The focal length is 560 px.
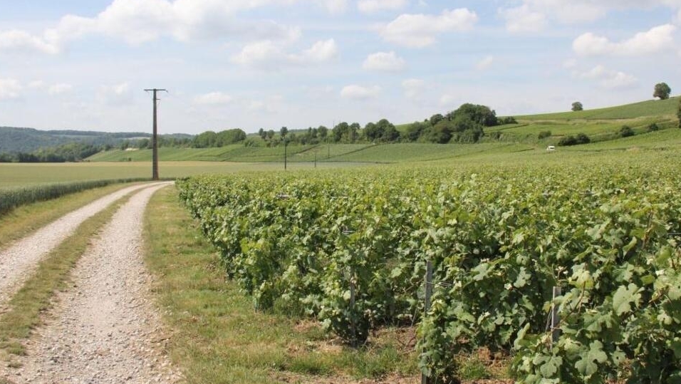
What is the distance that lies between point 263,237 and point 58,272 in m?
5.60

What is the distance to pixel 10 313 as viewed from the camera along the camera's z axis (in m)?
8.68

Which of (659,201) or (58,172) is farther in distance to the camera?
(58,172)

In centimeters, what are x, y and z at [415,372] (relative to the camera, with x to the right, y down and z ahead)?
(84, 201, 624)

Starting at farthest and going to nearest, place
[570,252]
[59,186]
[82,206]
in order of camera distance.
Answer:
[59,186], [82,206], [570,252]

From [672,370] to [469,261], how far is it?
108 inches

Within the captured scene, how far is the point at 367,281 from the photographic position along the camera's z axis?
7101mm

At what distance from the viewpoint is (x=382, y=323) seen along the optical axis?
7820 mm

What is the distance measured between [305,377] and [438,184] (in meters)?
10.6

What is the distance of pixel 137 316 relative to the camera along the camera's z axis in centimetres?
886

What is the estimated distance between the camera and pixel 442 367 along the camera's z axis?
5.46 m

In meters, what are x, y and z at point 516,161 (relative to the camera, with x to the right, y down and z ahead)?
(17.11, -2.97, 54.30)

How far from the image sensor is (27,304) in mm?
9203

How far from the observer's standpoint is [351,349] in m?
6.95

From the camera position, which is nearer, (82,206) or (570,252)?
(570,252)

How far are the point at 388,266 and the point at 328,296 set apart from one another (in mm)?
3572

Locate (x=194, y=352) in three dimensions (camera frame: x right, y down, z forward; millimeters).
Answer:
(-1818, 2001, 6977)

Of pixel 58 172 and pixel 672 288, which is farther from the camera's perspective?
pixel 58 172

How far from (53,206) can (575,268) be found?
2997cm

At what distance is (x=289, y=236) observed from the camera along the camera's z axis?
9.12m

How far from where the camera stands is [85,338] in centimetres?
775

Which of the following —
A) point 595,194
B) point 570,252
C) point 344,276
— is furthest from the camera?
point 595,194

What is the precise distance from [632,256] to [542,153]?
68.2m
